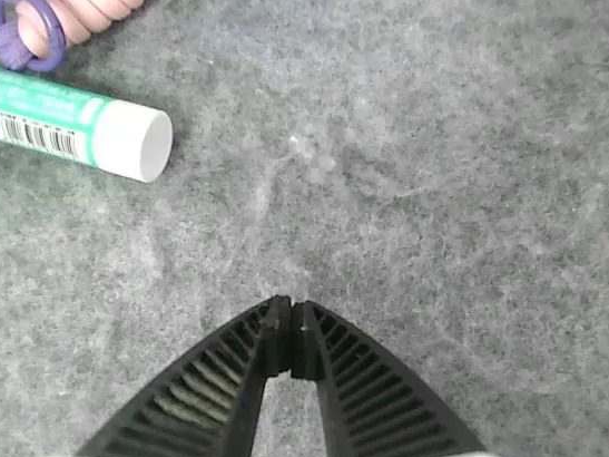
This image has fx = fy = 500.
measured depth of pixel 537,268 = 5.2 in
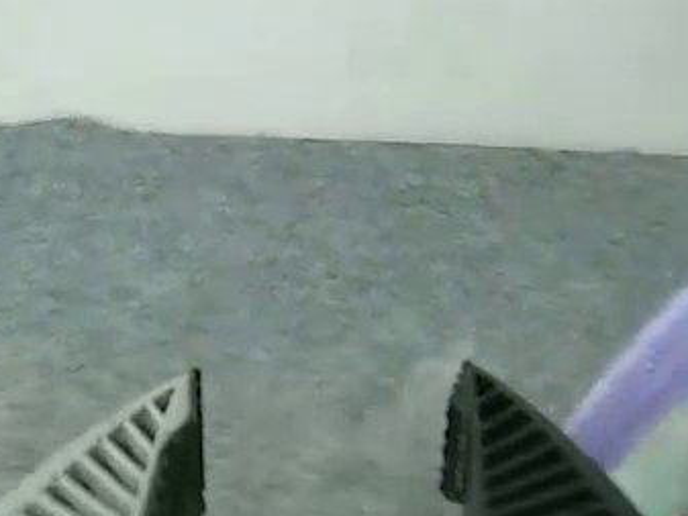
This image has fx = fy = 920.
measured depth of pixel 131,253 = 17.9 in
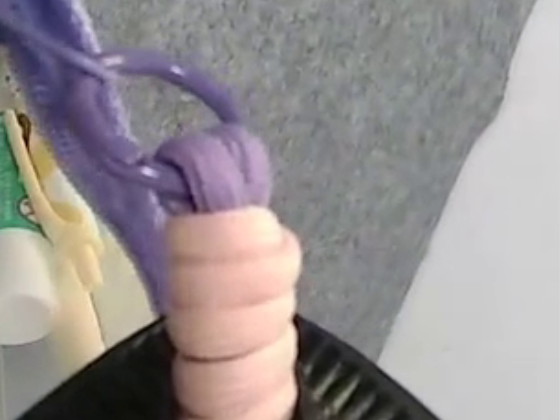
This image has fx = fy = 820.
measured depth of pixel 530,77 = 21.0 in
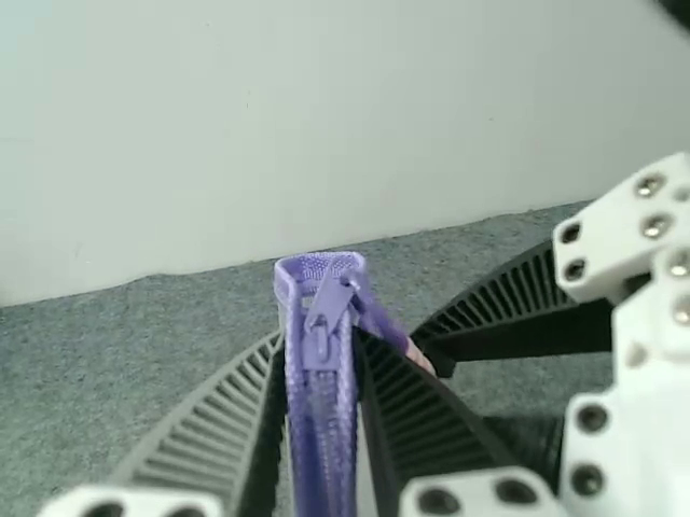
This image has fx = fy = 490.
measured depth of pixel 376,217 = 22.7 in
